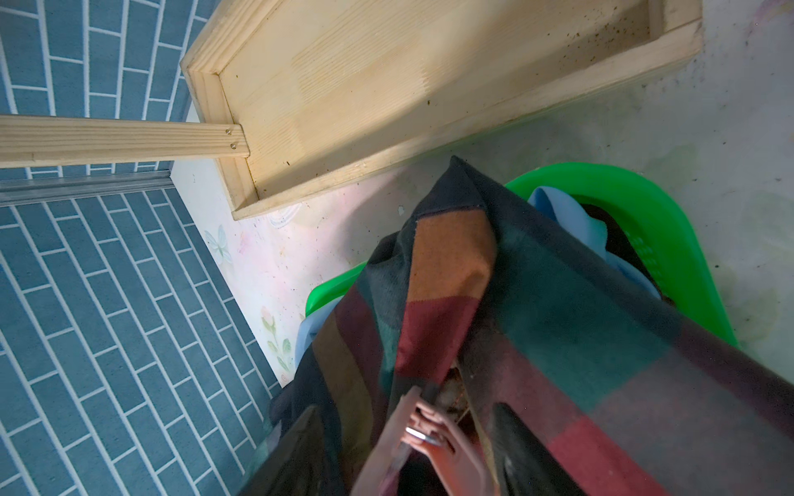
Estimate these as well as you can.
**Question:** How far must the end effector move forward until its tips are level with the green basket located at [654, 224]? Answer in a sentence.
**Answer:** Looking down the gripper's axis, the fingertips are behind the green basket by 87 mm.

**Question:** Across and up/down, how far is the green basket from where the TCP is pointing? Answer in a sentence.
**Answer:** Relative to where the gripper currently aims, the green basket lies 142 mm right and 33 mm up.

